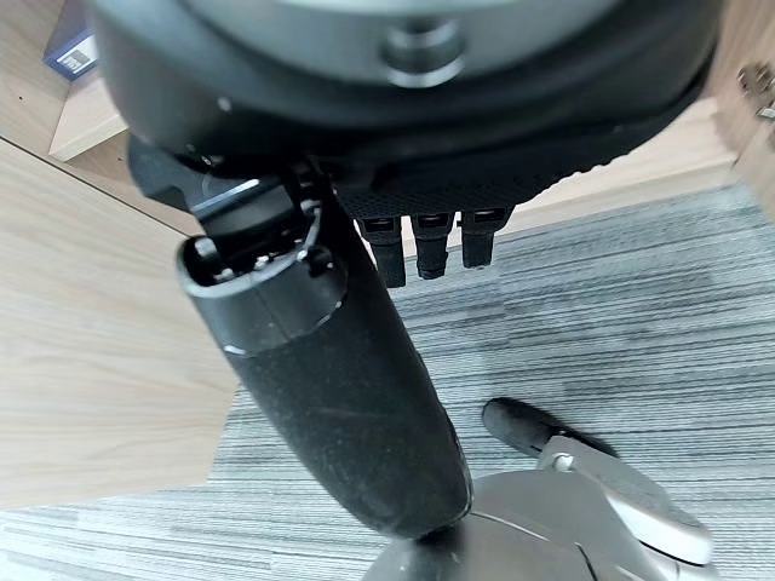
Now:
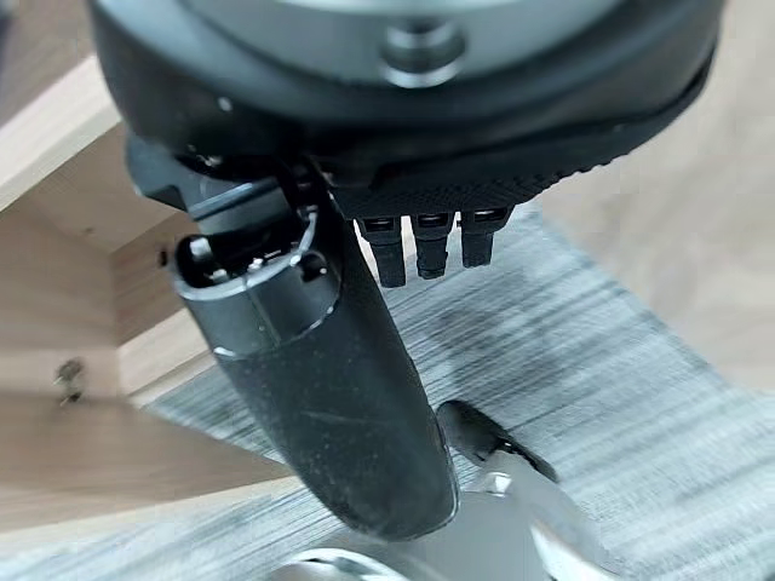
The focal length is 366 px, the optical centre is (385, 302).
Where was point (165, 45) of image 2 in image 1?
on the gripper
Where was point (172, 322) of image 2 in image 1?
hidden
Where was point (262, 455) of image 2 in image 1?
hidden
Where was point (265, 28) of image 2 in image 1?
on the gripper
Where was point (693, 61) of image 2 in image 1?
on the gripper
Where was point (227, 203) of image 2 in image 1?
on the gripper
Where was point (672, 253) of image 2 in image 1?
out of view
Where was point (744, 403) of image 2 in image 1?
out of view
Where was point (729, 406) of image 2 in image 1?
out of view
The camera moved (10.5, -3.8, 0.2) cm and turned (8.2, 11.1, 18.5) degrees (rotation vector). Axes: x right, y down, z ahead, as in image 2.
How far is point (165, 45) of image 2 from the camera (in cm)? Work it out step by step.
In image 1: it moves with the camera, so can't triangulate
Estimated depth ~ 3.9 cm
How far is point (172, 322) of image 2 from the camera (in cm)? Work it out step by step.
In image 1: hidden, so can't triangulate
Estimated depth ~ 65.4 cm
